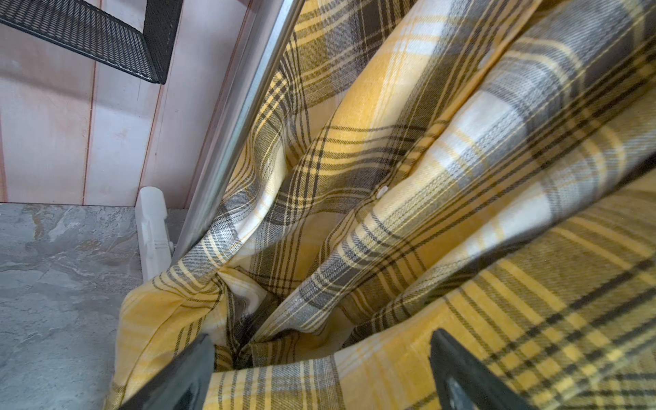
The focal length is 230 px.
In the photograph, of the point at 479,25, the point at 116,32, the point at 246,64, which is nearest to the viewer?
the point at 479,25

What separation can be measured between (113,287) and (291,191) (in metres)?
0.279

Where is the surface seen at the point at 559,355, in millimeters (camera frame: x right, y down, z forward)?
(102, 58, 98)

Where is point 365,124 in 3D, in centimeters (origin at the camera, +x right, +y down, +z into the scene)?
(3.0, -5.4, 15.6)

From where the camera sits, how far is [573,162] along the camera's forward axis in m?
0.112

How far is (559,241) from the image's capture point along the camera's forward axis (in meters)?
0.112

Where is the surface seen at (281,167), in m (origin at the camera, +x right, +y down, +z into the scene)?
(-0.035, -0.034, 0.197)

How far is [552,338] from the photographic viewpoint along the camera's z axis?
0.330ft

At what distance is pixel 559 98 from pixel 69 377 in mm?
427

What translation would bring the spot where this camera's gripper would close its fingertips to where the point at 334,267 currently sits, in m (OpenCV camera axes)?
(0.008, -0.013, 0.069)

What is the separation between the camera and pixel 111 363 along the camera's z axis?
0.802 ft

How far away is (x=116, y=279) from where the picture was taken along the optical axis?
0.299 metres

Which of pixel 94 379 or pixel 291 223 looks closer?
pixel 291 223

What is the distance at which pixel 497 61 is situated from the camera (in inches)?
4.73

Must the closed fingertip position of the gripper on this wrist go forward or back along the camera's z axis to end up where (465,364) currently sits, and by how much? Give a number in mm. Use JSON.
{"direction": "back", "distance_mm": 25}

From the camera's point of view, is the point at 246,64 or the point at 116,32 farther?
the point at 116,32

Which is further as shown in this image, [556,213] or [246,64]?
[246,64]

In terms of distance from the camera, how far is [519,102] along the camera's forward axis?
112mm

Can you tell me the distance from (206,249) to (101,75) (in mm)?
254

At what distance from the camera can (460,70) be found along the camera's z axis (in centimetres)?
13.7

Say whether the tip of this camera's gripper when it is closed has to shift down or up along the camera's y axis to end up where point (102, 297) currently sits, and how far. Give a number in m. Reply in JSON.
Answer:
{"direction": "down", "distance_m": 0.048}

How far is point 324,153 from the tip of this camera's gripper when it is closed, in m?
0.117

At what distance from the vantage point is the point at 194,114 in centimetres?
35.8

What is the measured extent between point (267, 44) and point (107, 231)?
1.171 ft

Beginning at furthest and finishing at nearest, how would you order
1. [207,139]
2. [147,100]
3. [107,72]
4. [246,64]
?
1. [207,139]
2. [147,100]
3. [107,72]
4. [246,64]

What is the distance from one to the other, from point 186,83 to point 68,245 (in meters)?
0.252

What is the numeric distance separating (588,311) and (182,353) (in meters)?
0.162
